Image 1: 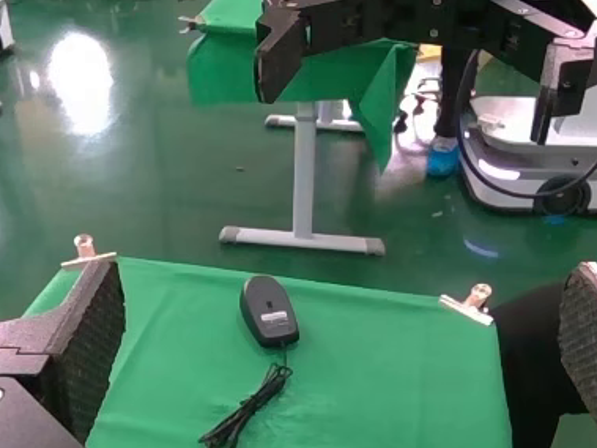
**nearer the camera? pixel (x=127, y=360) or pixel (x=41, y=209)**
Pixel (x=127, y=360).

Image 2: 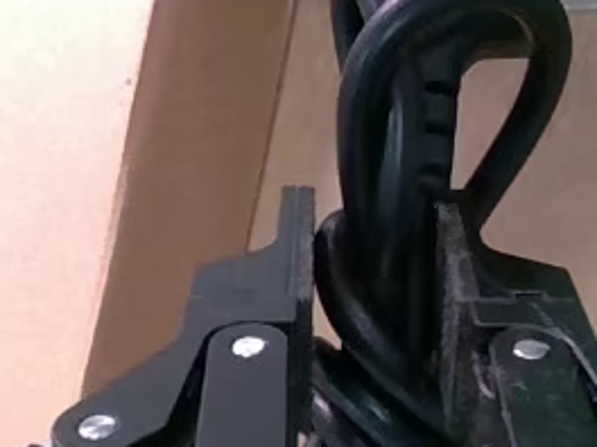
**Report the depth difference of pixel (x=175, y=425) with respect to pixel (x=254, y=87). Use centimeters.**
-18 centimeters.

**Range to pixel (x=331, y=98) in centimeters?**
29 centimeters.

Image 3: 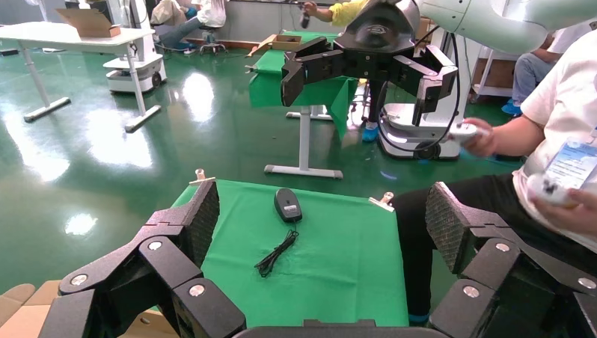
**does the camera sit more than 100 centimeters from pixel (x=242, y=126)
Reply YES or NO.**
YES.

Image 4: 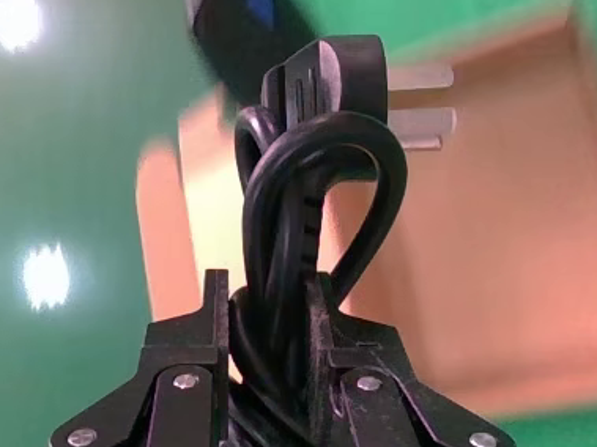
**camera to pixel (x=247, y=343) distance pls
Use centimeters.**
16 centimeters.

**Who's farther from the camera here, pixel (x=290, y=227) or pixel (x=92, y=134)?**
Pixel (x=92, y=134).

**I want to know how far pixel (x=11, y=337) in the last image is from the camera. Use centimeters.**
70 centimeters.

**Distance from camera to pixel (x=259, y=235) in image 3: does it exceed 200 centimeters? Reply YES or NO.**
NO.

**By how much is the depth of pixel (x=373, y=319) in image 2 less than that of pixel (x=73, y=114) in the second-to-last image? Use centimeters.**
267 centimeters.

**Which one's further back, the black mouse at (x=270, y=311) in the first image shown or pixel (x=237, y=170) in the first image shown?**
Pixel (x=237, y=170) in the first image shown.

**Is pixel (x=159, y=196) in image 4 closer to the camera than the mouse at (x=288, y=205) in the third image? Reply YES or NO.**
YES.

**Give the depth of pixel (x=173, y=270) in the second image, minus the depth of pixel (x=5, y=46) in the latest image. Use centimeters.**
-45 centimeters.

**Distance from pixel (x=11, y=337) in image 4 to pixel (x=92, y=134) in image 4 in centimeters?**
23 centimeters.

